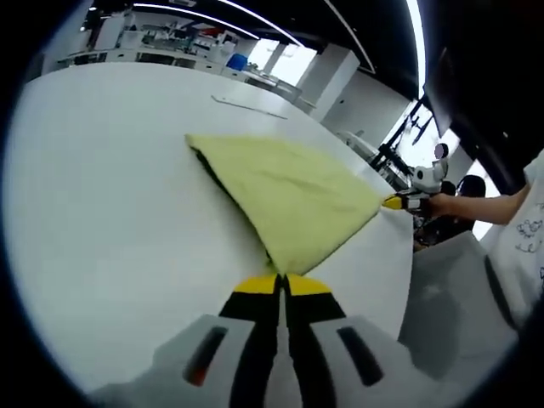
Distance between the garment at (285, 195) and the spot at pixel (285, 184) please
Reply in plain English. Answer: Just about 23 mm.
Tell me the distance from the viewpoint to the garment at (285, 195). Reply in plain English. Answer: 213 mm from the camera.
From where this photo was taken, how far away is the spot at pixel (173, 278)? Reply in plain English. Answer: Somewhere near 93 mm.
